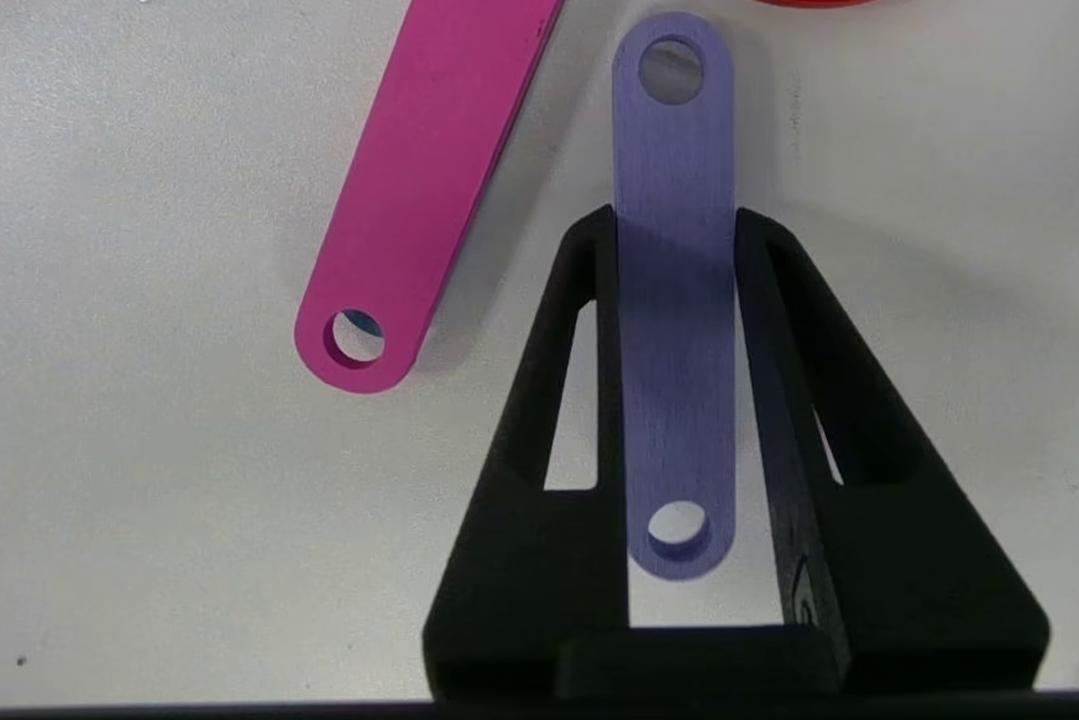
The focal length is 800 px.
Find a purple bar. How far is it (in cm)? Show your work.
Pixel: (674, 201)
Opposite edges: (674, 12), (674, 580)
Size in the image = 580 − 12 = 568 px
Real size ≈ 8.9 cm
Depth = focal length × real size ÷ size in the image = 800 × 8.9 ÷ 568 = 12.5 cm
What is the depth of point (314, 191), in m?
0.13
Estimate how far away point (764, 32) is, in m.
0.12
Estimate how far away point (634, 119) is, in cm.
11.7
